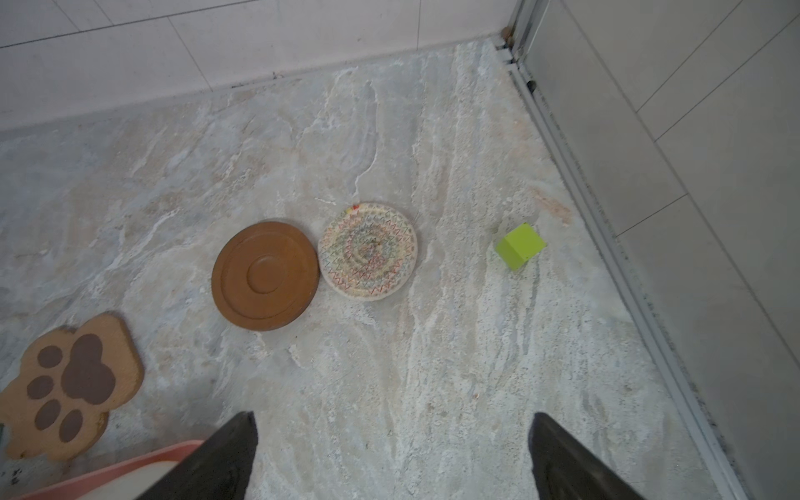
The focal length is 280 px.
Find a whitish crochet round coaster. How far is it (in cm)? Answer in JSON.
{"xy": [368, 243], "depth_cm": 30.6}
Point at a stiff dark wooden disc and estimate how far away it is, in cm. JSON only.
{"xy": [265, 276], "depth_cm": 29.4}
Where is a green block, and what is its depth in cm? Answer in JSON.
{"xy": [523, 243], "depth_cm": 27.5}
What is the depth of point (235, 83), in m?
0.408
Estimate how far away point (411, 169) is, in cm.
33.9
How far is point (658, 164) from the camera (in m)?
0.280
